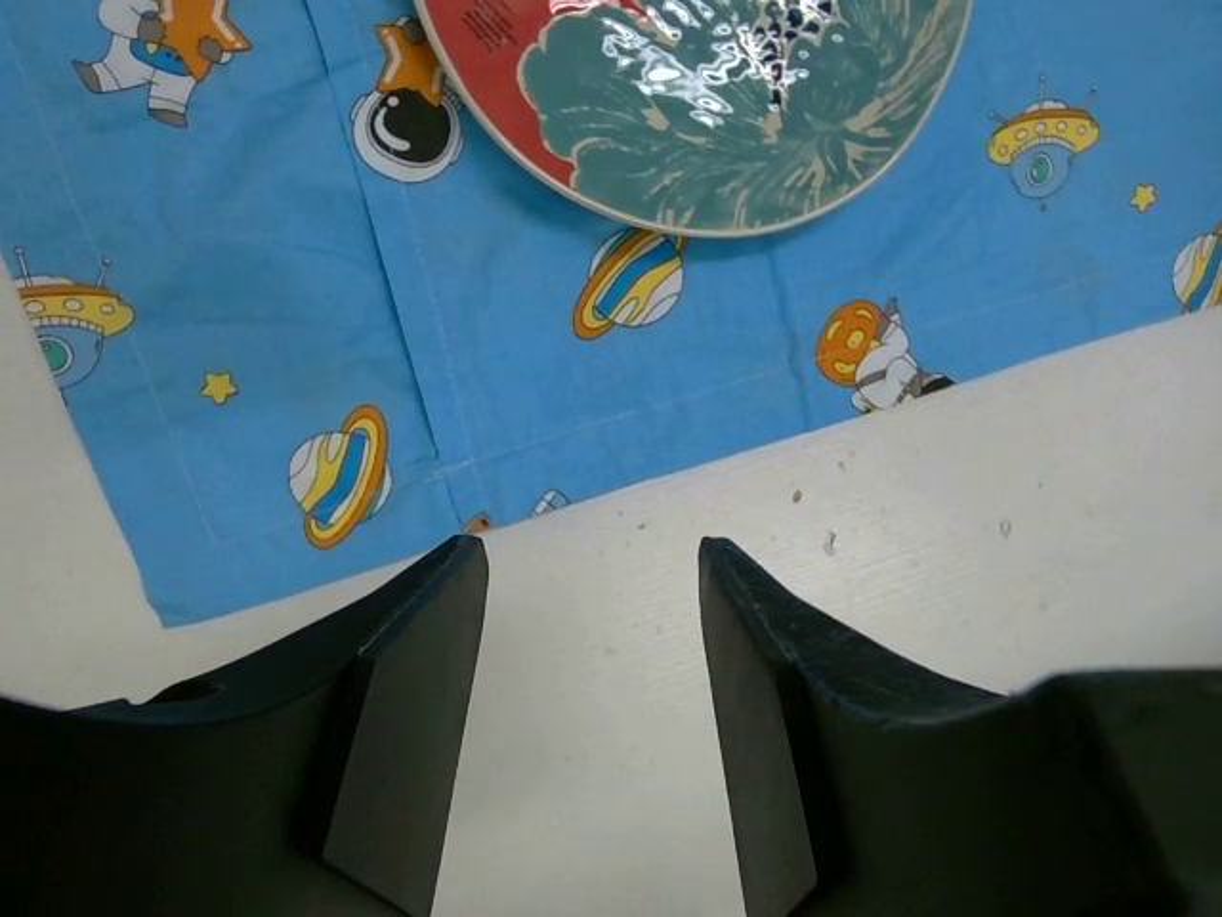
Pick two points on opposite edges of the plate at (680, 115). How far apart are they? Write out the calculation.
Actual size ≈ 17.2 cm
Opposite edges: (480, 118), (925, 118)
Apparent size = 925 - 480 = 445 px
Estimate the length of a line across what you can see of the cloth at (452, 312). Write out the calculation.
Actual size ≈ 48.5 cm
Opposite edges: (25, 312), (1180, 312)
Apparent size = 1180 - 25 = 1155 px
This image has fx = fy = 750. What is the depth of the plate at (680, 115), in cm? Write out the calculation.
Distance = focal length * actual size / apparent size = 750 * 17.2 / 445 = 29.0 cm
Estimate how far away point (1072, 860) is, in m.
0.035
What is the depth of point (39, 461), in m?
0.268
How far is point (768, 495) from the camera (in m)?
0.325
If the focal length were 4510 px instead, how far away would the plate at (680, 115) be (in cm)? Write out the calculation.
Distance = focal length * actual size / apparent size = 4510 * 17.2 / 445 = 174.3 cm
